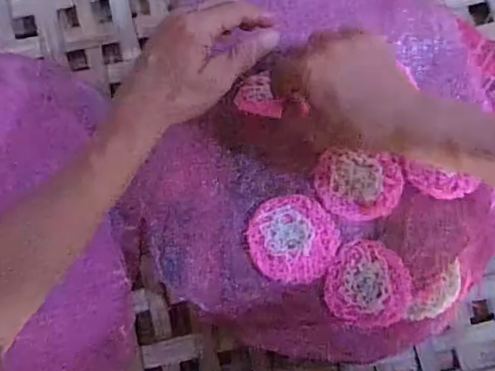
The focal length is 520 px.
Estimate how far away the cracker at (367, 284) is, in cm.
47.3
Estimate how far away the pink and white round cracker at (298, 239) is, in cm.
47.2
